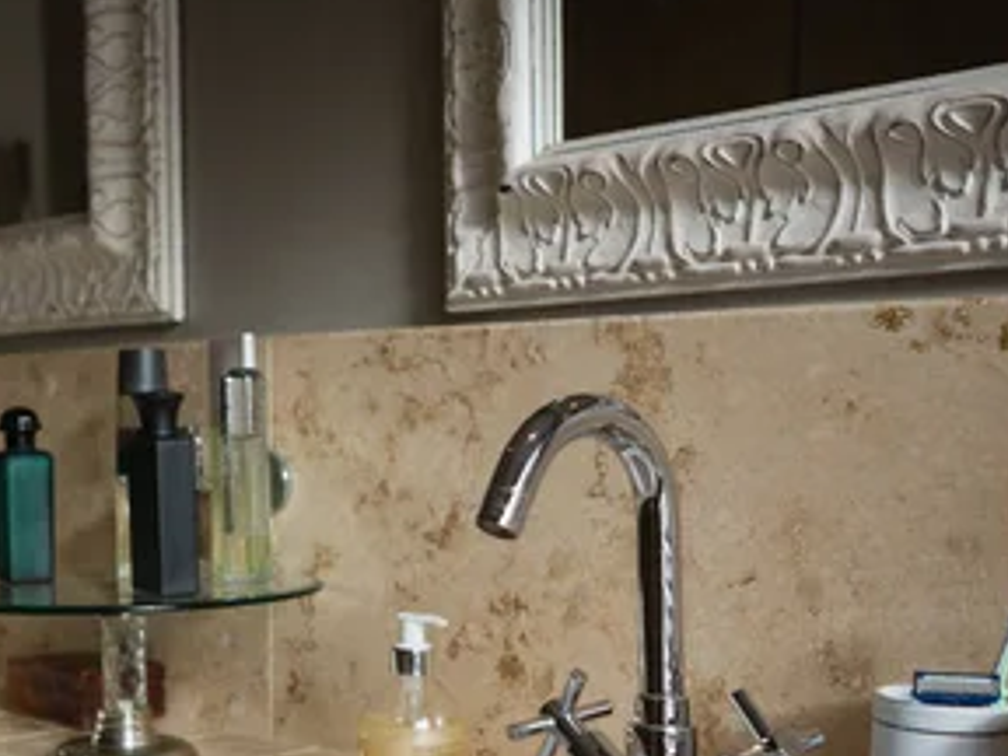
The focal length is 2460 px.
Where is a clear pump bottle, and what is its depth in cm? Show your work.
Pixel: (239, 470)
Edge pixels: (239, 334), (243, 586)
Size in pixels = √((243 - 239)² + (586 - 334)²) = 252 px
True size ≈ 16.7 cm
Depth = focal length × true size / size in pixels = 2460 × 16.7 / 252 = 163.0 cm
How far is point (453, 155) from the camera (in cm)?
148.9
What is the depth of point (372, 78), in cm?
157.0
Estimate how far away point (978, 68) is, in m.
1.23
